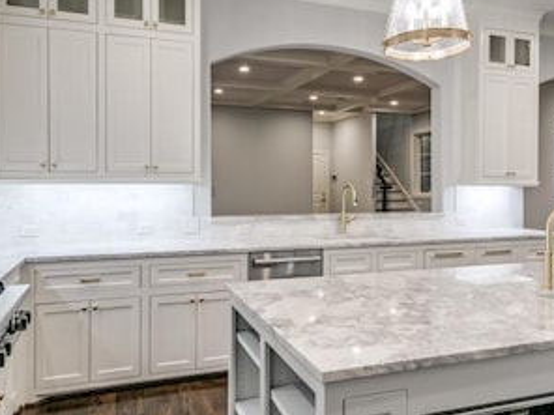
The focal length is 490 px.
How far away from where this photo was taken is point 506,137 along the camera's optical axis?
4.57 metres

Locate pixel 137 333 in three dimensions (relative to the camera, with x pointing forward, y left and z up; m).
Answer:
(3.14, 0.90, -0.80)

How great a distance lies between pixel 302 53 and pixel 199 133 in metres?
1.94

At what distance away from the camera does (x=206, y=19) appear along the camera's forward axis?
12.2ft

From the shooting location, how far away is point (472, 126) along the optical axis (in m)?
4.51

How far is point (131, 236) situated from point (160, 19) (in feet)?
5.21

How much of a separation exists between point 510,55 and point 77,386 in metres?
4.51

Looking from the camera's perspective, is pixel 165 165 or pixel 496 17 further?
pixel 496 17

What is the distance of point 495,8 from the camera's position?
442 centimetres

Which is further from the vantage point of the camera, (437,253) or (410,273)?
(437,253)

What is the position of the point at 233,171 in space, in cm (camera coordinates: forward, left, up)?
(760, 70, 60)

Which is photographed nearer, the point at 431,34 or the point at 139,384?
the point at 431,34

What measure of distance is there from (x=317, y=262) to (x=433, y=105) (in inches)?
84.8

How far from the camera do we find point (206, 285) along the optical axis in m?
3.30

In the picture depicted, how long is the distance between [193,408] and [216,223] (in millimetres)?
1398

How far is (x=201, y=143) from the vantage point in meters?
3.64

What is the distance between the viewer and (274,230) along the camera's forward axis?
4.08 m

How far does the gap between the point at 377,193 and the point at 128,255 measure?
19.4 ft

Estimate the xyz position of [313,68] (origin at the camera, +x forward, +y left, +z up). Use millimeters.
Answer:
(5383, -405, 1583)

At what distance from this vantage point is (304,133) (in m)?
7.86

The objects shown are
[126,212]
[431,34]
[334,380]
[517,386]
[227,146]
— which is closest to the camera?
[334,380]

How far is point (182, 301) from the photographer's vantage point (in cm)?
325

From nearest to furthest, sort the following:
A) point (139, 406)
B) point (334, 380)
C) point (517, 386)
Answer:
1. point (334, 380)
2. point (517, 386)
3. point (139, 406)
